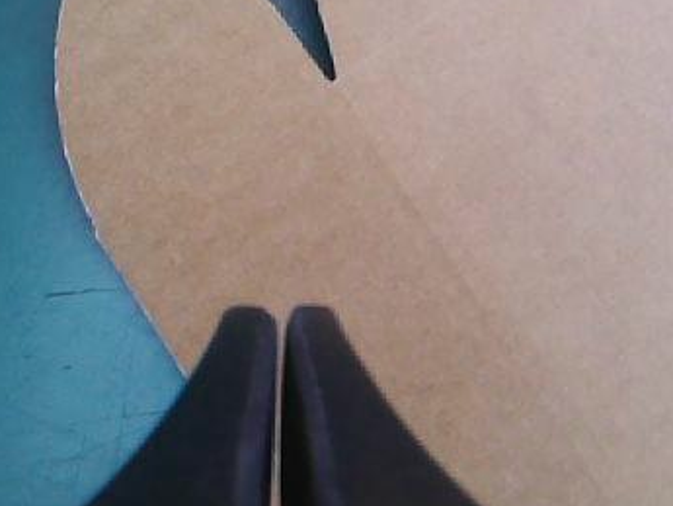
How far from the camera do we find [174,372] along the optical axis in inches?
13.18

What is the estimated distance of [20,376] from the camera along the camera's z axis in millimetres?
332

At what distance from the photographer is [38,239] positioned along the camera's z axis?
13.14 inches

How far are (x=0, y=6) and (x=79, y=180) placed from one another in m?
0.071

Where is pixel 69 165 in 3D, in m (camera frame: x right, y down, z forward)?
(-0.095, -0.031, 0.336)

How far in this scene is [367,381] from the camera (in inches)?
4.02

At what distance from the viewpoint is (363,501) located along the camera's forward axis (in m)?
0.081

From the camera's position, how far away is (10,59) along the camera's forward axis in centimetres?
33.5

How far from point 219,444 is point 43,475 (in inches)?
10.41

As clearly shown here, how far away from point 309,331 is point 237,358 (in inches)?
0.44

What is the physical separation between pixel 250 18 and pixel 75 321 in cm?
12.0

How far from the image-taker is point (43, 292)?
33.3 cm

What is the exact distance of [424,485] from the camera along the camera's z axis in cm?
8.4

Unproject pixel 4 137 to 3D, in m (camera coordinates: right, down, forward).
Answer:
(-0.118, -0.040, 0.334)

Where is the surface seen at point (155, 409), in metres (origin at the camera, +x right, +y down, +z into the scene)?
(-0.062, 0.052, 0.334)

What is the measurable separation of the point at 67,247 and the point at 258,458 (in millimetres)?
262

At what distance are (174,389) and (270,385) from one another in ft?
0.795

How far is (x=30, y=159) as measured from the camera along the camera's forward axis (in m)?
0.334
